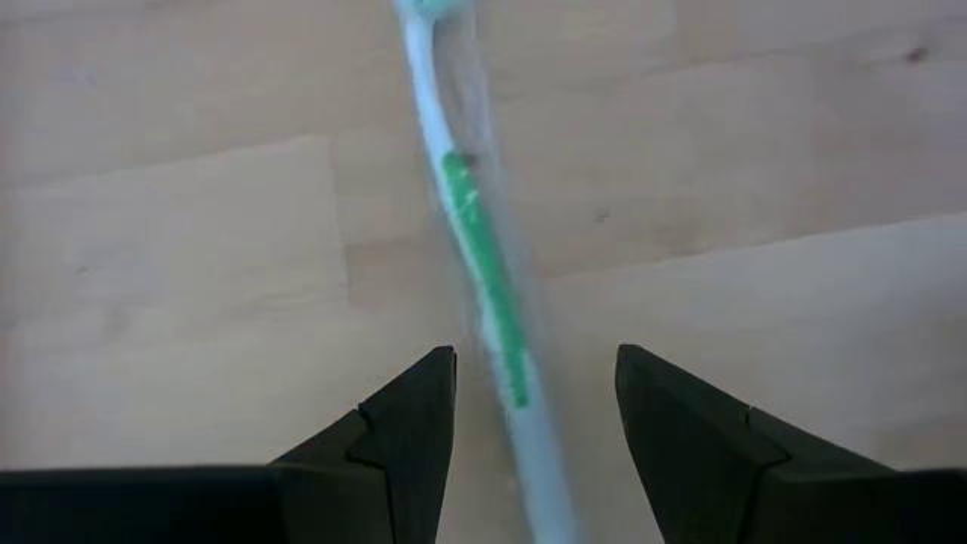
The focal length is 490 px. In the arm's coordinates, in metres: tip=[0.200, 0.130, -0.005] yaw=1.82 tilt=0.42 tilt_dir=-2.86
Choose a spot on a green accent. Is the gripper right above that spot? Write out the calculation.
Green accent: pixel (482, 265)
Where the gripper would land: (530, 359)
Error right in the picture ~ -0.011 m
Error up in the picture ~ 0.022 m
Picture right, in the arm's axes = (cos(yaw), sin(yaw)) = (cos(1.82), sin(1.82)) = (-0.247, 0.969)
Picture up, in the arm's axes = (-sin(yaw), cos(yaw)) = (-0.969, -0.247)
Move = error right * picture right + error up * picture up = -0.011 * (-0.247, 0.969) + 0.022 * (-0.969, -0.247) = (-0.019, -0.016) m
Target = tip + move = (0.200, 0.130) + (-0.019, -0.016) = (0.181, 0.114) m
Distance to move = sqrt((-0.019)**2 + (-0.016)**2) = 0.025 m
Lined up (within 0.02 m)? 0.025 >= 0.02, so no
